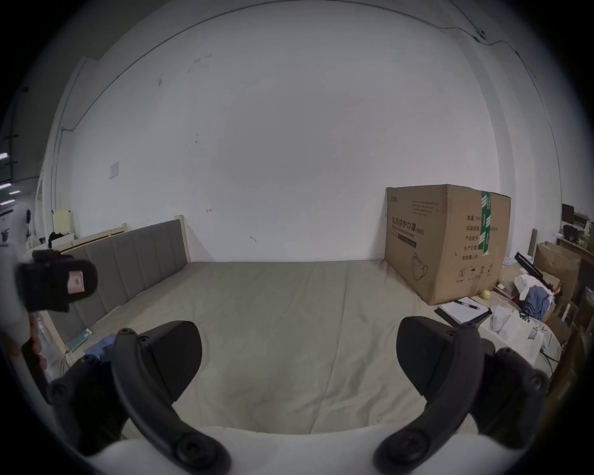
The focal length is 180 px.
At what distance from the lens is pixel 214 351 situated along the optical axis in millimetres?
428

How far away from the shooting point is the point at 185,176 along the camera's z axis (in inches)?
44.34

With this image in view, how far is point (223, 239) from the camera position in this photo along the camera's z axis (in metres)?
1.22

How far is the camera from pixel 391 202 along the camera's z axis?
1.00 m

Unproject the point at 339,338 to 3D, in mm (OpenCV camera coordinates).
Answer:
(134, 315, 485)

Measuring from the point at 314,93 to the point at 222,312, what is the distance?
1392 millimetres

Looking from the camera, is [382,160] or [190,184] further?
[190,184]

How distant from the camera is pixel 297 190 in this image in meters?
1.10

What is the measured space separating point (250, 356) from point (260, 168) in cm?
104.6

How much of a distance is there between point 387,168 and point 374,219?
36.7cm

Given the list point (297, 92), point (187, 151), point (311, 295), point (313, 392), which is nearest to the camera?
point (313, 392)

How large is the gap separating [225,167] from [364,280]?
1132 mm

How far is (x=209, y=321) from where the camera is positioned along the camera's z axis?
0.57 meters

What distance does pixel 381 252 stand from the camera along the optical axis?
1153mm

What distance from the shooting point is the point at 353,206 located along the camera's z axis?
110.2 cm

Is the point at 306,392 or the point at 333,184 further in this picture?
the point at 333,184

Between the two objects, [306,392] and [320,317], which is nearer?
[306,392]

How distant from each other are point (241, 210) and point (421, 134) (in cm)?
142.9

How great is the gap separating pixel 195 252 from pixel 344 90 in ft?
5.43

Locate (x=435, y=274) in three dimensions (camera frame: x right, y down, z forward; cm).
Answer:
(55.8, 14.8, 55.4)

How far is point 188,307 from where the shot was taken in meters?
0.64

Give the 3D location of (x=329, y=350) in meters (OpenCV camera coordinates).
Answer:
(0.095, 0.328, 0.439)

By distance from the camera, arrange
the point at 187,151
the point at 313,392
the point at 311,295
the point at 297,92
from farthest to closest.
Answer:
the point at 187,151 > the point at 297,92 > the point at 311,295 > the point at 313,392
